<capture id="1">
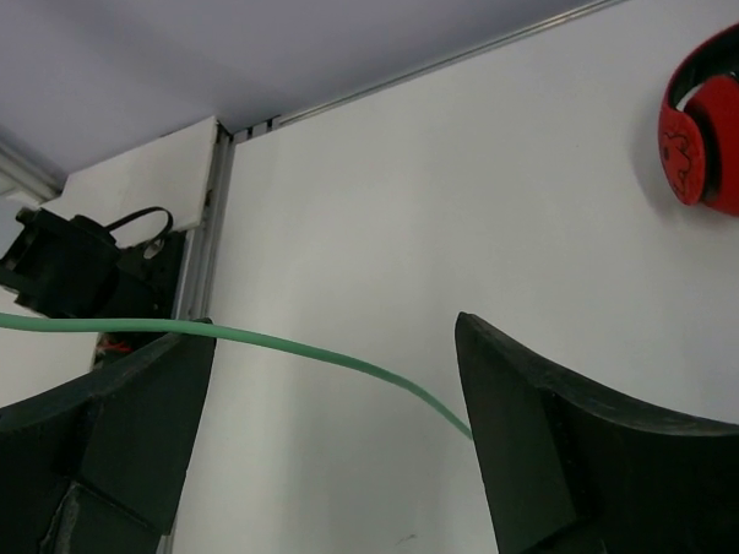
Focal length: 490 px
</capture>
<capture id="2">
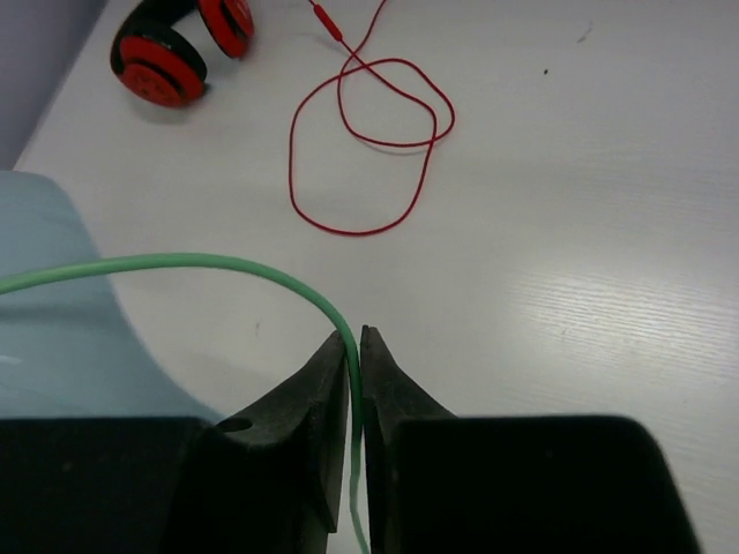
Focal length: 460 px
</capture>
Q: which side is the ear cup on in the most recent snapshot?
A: left
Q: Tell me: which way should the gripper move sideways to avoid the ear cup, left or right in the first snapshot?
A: left
